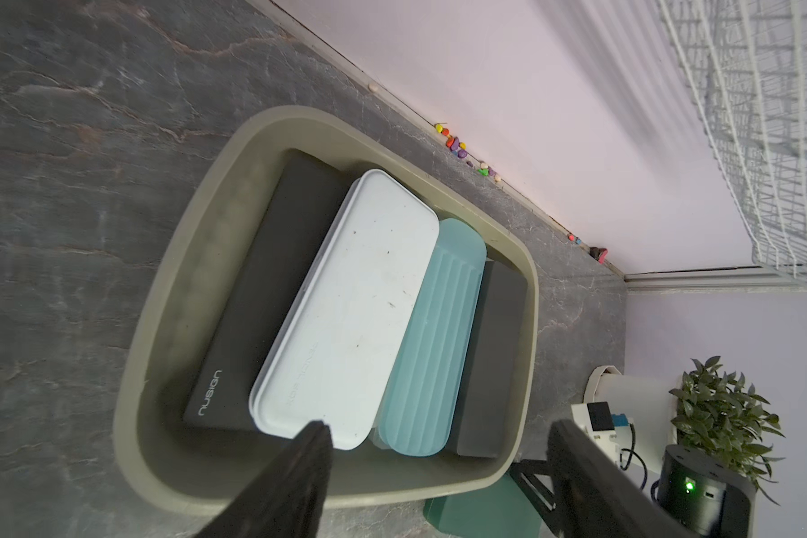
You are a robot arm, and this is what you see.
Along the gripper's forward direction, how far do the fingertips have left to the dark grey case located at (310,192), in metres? 0.188 m
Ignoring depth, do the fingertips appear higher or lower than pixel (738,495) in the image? higher
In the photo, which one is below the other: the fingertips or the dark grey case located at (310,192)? the fingertips
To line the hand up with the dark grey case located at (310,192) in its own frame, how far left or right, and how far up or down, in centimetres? 10.4 cm left; 2.4 cm up
